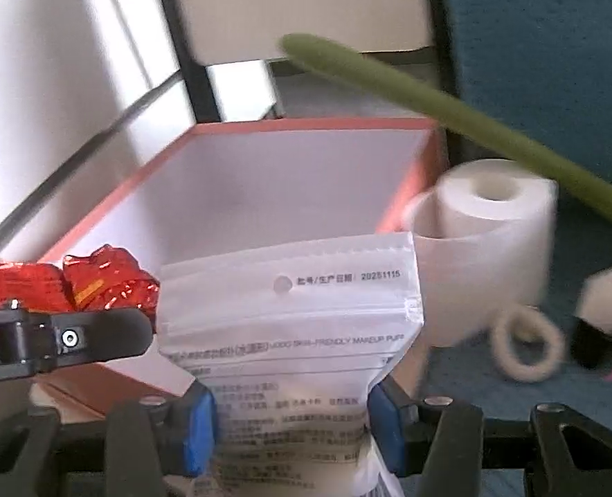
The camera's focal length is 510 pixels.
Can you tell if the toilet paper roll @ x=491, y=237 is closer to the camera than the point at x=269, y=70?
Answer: Yes
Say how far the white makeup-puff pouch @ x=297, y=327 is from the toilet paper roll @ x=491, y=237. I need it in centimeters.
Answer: Best guess: 26.6 centimeters.
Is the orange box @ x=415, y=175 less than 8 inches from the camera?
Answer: No
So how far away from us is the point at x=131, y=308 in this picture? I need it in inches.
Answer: It's roughly 7.4 inches from the lens.
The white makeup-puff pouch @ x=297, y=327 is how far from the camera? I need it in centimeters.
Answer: 12.6 centimeters or so.
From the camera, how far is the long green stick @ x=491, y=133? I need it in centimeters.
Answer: Its depth is about 39.9 centimeters.
